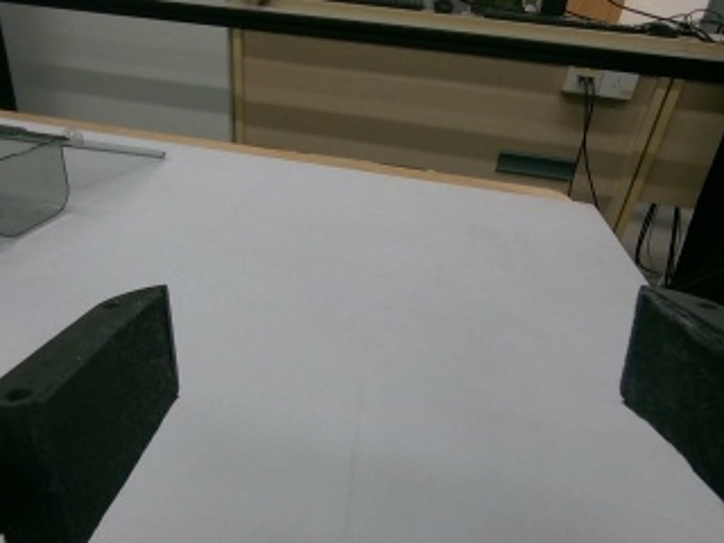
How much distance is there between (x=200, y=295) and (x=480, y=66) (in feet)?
4.010

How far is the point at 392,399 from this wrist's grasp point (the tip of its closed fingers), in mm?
85

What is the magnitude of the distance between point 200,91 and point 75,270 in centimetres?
132.2

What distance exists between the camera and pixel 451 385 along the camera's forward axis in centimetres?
19.6

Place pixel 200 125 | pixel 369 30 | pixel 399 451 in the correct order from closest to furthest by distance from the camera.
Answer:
pixel 399 451 → pixel 369 30 → pixel 200 125

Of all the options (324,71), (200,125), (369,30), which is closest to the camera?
(369,30)

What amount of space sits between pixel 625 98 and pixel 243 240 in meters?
1.259

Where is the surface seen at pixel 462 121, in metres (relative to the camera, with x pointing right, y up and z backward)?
(0.275, 0.410, -1.344)

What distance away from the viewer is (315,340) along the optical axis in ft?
0.702

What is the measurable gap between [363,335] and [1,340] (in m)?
0.148

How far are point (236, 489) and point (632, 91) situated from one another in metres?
1.375

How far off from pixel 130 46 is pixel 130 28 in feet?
0.159

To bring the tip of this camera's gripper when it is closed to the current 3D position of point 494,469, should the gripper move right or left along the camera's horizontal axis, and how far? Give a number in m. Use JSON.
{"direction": "right", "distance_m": 0.036}

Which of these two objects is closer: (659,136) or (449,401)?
(449,401)

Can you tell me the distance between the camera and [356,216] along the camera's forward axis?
34.1cm

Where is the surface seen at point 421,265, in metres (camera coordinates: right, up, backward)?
(0.034, 0.003, -0.284)

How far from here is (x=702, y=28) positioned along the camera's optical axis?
1.262 metres

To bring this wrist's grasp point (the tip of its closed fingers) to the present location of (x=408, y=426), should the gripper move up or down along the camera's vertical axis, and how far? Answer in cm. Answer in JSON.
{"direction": "down", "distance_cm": 4.9}

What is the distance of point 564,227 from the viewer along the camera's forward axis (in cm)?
35.7

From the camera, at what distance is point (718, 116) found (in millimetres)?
1214

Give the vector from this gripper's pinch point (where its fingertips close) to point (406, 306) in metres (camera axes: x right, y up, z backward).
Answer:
(0.014, -0.011, -0.133)

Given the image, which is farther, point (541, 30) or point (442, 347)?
point (541, 30)

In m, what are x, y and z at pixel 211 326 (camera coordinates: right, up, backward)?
(-0.066, -0.024, -0.216)

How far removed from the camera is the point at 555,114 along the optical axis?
129.0 centimetres

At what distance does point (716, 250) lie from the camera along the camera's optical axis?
105.9 centimetres

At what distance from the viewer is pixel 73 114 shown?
153.0 cm

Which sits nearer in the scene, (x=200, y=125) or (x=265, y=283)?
(x=265, y=283)
